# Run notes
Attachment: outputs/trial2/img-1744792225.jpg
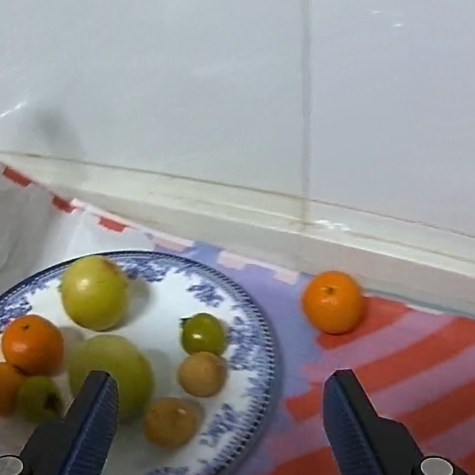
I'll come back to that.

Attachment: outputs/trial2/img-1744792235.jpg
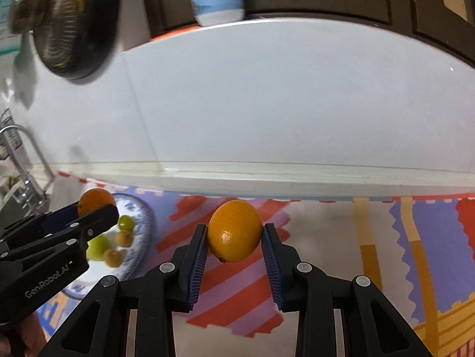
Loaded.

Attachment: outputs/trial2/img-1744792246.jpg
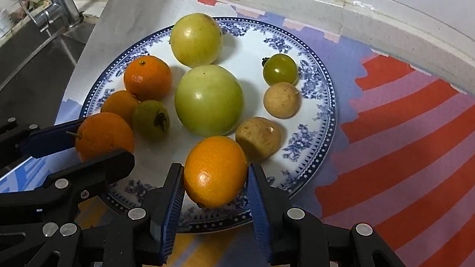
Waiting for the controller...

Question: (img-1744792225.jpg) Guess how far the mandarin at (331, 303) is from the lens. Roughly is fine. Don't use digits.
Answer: Eleven inches

